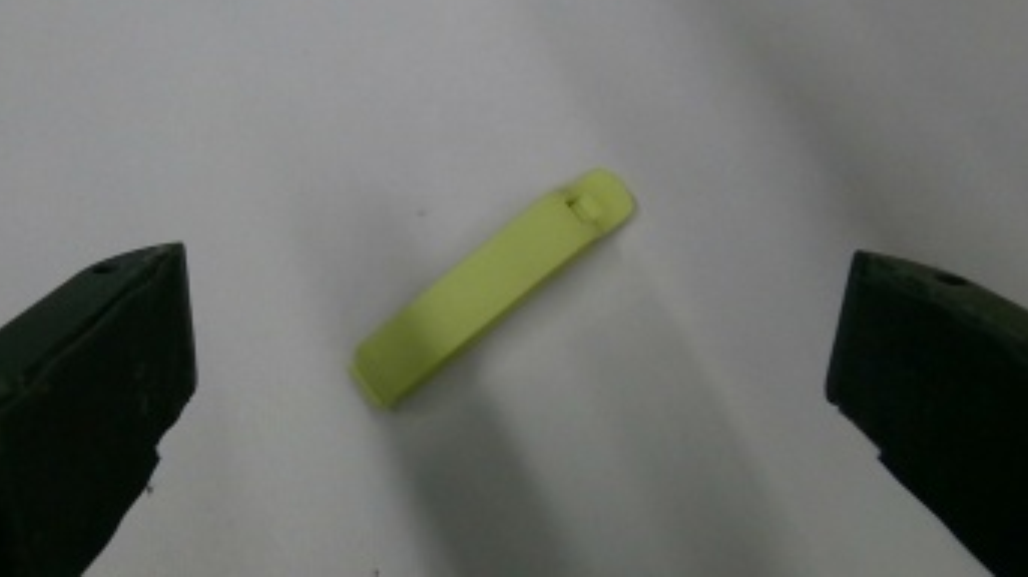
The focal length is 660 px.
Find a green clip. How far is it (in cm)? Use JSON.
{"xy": [584, 208], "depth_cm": 13.8}
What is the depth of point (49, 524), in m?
0.061
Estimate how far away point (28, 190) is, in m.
0.164
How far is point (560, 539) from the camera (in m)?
0.127
